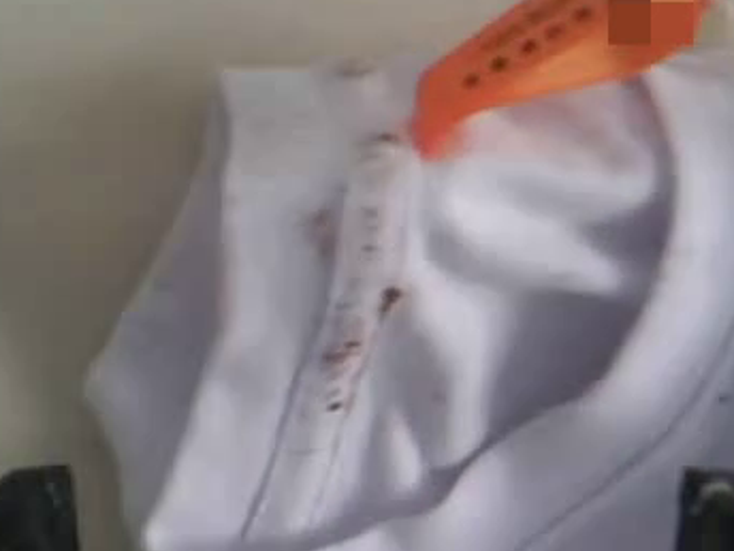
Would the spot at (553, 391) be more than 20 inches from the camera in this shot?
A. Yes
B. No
B. No
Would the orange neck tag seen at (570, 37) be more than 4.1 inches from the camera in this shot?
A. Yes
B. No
A. Yes
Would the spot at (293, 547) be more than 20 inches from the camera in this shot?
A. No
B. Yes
A. No
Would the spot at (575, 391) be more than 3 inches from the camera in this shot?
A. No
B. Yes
B. Yes
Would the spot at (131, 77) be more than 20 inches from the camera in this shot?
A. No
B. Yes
A. No
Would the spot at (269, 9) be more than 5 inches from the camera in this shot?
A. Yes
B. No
A. Yes
